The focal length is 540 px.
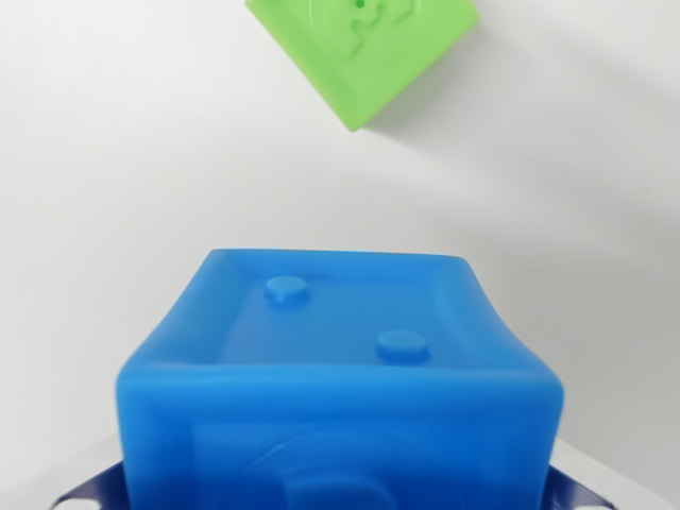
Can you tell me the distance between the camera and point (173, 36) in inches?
8.83

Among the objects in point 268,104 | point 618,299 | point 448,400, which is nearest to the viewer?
point 448,400

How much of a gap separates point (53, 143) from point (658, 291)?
28.4 cm

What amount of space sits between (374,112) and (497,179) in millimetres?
83

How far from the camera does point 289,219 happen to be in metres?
0.246

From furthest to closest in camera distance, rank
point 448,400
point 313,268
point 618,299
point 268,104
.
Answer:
point 618,299 → point 268,104 → point 313,268 → point 448,400

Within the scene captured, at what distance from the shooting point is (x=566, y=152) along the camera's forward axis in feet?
0.783

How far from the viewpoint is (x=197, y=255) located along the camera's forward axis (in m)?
0.251

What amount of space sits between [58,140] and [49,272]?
0.062 metres

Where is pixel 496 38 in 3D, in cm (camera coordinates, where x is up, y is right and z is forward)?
(9.1, 6.2, 22.5)

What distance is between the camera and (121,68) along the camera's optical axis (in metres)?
0.228

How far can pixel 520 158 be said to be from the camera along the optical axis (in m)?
0.239

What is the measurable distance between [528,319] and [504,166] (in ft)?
0.248

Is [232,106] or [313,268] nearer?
[313,268]

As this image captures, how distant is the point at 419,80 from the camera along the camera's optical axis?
230 millimetres

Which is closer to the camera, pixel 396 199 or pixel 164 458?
pixel 164 458

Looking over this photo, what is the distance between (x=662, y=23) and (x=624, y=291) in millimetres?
118

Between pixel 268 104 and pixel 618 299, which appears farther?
pixel 618 299

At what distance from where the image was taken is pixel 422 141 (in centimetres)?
23.7

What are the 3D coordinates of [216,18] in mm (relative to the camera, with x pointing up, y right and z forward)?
(98, -54, 222)

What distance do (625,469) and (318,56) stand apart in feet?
0.848

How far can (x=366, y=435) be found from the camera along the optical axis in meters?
0.071

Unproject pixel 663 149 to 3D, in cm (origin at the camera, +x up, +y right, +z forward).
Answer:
(4.7, 13.9, 23.8)
